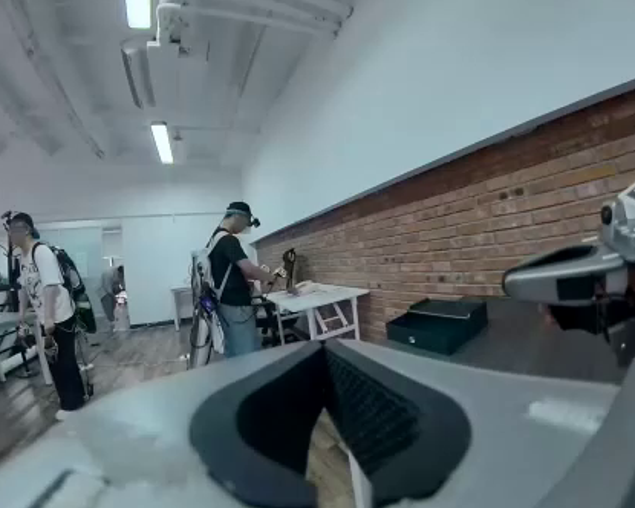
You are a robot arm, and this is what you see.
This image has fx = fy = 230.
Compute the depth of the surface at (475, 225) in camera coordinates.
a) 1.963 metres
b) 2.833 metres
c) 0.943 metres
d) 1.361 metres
c) 0.943 metres
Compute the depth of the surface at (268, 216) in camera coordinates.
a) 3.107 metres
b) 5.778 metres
a) 3.107 metres
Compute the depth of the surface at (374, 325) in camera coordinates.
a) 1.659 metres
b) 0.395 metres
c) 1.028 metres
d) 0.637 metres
a) 1.659 metres
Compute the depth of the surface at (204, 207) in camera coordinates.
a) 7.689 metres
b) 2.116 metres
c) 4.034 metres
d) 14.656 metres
c) 4.034 metres
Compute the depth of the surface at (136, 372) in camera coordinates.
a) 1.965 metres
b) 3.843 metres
a) 1.965 metres
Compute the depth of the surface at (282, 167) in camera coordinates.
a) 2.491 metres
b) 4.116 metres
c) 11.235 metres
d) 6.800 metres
a) 2.491 metres
